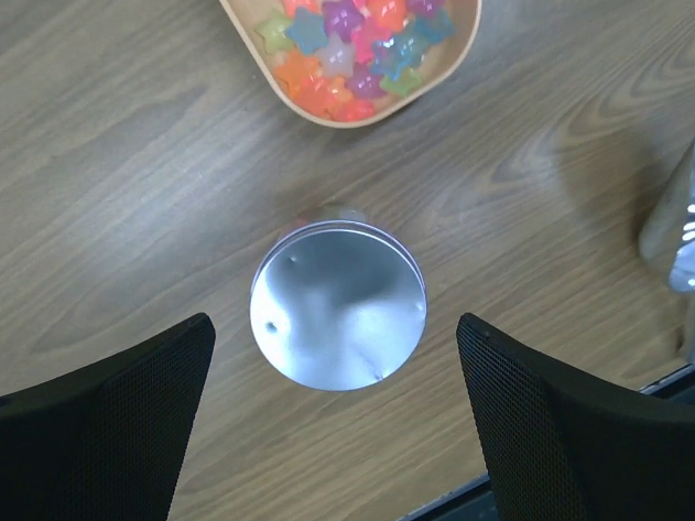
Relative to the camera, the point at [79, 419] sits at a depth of 0.077 meters.
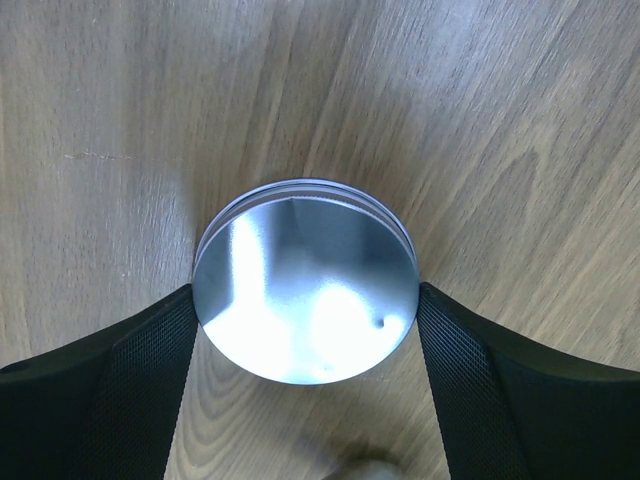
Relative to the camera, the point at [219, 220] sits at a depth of 0.132 meters.
